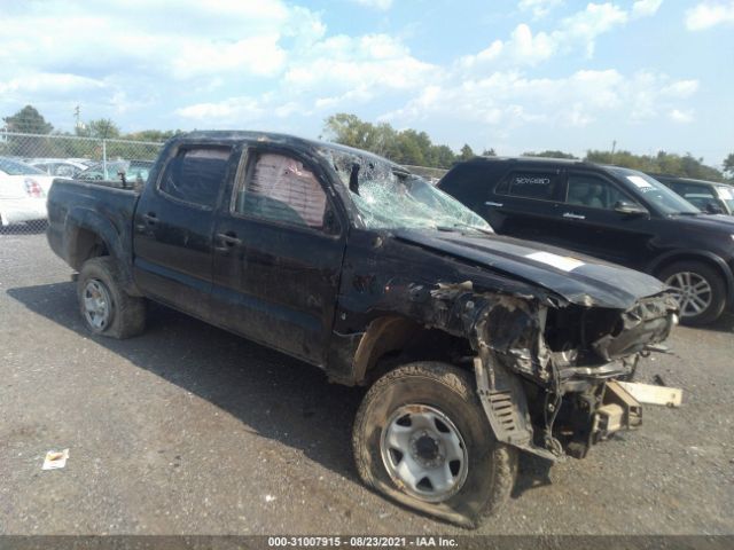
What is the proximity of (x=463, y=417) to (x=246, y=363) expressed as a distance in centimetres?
249

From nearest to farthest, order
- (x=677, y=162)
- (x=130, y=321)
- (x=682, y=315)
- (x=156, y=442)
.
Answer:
(x=156, y=442) → (x=130, y=321) → (x=682, y=315) → (x=677, y=162)

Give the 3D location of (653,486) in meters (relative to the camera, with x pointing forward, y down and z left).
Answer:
(3.25, 1.28, -1.74)

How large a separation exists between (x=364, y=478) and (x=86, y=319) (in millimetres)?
3486

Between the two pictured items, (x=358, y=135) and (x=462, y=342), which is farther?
(x=358, y=135)

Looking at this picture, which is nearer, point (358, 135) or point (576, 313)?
point (576, 313)

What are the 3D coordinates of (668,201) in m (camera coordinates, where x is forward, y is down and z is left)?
(7.03, -0.97, -3.96)

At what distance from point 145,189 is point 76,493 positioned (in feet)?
8.36

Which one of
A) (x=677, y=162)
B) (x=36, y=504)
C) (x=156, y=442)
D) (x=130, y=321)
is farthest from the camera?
(x=677, y=162)

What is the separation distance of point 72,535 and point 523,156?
730cm

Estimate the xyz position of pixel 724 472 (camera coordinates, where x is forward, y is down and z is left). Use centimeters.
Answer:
(345, 127, -230)

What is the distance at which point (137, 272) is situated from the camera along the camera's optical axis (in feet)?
14.9

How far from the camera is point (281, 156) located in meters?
3.69

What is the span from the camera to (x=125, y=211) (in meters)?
4.62

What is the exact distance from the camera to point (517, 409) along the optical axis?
2.61m

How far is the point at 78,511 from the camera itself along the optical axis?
269 centimetres

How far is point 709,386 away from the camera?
4.83 m

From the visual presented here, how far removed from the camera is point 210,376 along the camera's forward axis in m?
4.35

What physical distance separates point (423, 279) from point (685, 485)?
84.0 inches

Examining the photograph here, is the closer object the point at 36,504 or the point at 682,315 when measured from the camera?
the point at 36,504

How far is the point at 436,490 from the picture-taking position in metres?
2.82

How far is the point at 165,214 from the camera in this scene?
13.9ft

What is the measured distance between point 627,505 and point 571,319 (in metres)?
1.17
